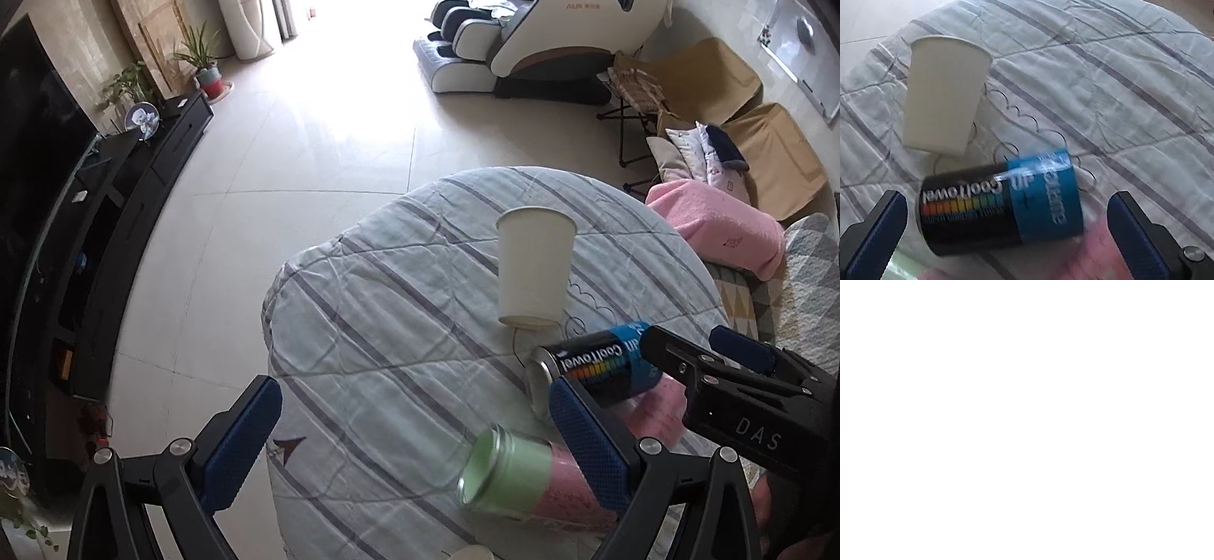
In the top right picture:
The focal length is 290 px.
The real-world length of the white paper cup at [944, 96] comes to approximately 9.0 centimeters.
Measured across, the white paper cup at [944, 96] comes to 6.0 centimeters.
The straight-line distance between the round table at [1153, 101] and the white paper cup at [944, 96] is 18.2 centimeters.
